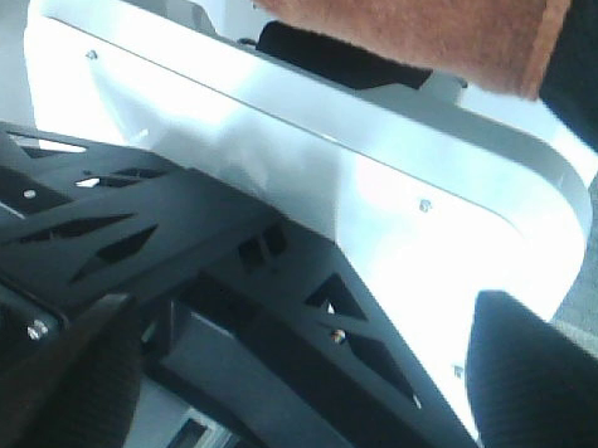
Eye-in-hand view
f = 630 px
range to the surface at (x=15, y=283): 28 cm
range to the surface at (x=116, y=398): 11 cm
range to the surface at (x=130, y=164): 45 cm
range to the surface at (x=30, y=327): 28 cm
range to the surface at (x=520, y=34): 15 cm
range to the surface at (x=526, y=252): 38 cm
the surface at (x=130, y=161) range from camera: 45 cm
